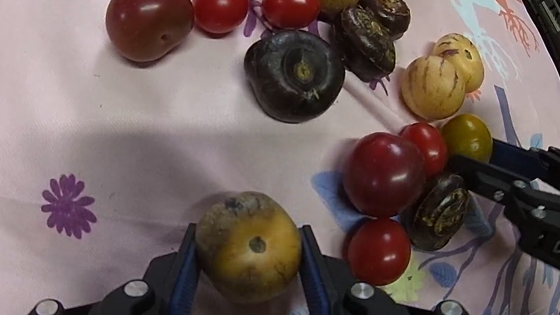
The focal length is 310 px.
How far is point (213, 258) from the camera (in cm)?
10.1
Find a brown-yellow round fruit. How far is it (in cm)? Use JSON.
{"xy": [248, 245], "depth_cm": 10.0}
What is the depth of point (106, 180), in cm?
12.0
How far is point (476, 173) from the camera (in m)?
0.13
